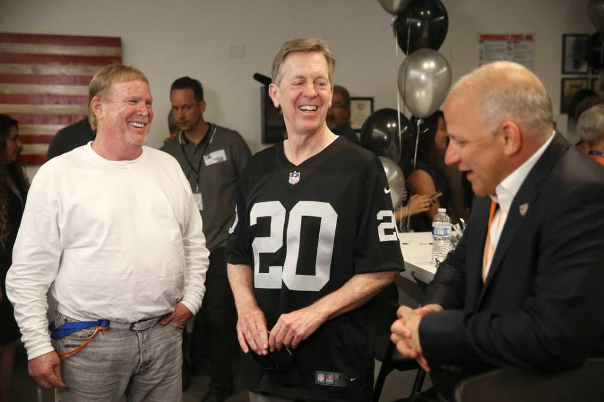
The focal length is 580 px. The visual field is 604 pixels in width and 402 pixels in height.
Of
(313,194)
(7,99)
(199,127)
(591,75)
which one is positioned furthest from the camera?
(591,75)

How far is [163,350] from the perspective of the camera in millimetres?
1950

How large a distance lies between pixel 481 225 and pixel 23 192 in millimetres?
3046

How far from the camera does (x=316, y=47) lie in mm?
1733

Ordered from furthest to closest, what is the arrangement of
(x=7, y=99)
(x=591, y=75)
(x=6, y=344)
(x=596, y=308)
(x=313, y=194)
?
(x=591, y=75) → (x=7, y=99) → (x=6, y=344) → (x=313, y=194) → (x=596, y=308)

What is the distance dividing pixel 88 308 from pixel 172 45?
11.6 feet

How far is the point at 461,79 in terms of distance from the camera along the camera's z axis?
1.24m

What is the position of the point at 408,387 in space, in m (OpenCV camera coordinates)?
(0.67, 1.18, 3.64)

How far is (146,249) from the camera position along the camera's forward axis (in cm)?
187

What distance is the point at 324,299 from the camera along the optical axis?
166cm

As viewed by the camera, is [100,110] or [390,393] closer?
[100,110]

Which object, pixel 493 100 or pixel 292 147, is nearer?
pixel 493 100

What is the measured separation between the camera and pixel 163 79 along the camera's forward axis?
4.89m

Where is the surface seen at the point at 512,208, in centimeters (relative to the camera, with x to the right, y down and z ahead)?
(43, 1, 117)

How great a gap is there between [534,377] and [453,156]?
0.47 metres

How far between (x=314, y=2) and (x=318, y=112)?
372cm

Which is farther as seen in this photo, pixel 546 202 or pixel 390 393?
pixel 390 393

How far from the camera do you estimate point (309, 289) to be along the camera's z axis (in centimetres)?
167

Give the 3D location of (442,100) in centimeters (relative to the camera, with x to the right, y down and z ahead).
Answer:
(91, -65, 375)

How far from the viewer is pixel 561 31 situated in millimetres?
5656

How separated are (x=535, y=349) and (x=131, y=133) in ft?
4.64

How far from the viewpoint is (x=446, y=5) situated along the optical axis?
5488mm

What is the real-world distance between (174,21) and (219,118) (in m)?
0.89
